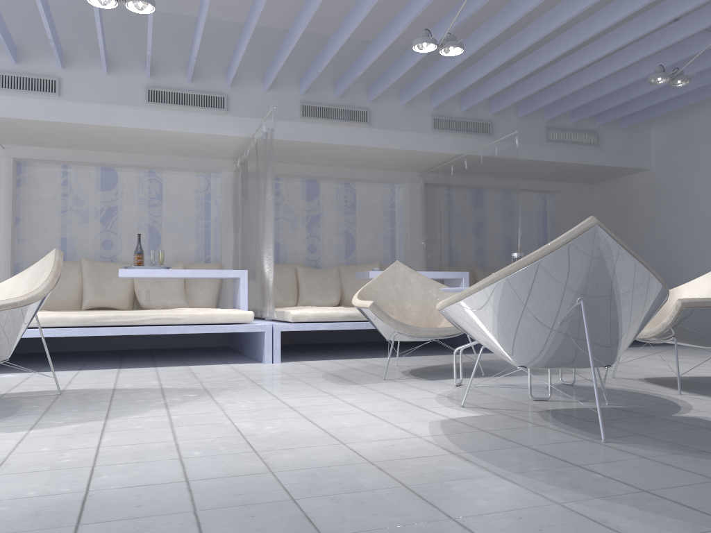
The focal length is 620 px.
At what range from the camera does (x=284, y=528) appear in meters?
1.29

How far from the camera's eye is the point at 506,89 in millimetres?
6700

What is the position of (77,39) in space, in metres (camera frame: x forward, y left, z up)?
(5.28, 2.38, 1.94)

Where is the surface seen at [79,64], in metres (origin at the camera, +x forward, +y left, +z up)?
(5.27, 2.36, 1.73)

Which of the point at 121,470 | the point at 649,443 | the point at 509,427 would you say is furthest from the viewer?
the point at 509,427

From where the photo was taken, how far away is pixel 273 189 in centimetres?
485

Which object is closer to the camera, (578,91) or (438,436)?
(438,436)

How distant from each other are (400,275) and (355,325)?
742 millimetres

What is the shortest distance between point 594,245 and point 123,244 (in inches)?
213

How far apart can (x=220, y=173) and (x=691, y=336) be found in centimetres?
506

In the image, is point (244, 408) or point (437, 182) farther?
point (437, 182)

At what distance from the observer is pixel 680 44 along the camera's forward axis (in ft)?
16.9

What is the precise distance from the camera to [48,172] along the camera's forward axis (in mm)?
6240

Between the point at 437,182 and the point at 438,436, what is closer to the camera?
the point at 438,436

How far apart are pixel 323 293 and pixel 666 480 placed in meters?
5.20

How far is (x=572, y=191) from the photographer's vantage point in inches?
321

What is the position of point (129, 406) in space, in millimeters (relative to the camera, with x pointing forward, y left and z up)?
(2813, 1033, -639)

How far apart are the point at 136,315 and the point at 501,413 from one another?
112 inches

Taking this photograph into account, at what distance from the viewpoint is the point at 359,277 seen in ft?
20.0

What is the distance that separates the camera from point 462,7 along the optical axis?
4020 mm

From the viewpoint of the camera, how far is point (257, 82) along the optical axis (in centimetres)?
578

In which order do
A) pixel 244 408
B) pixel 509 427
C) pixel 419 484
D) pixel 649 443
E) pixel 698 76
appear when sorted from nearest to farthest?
pixel 419 484
pixel 649 443
pixel 509 427
pixel 244 408
pixel 698 76

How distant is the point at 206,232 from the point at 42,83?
2.19 meters
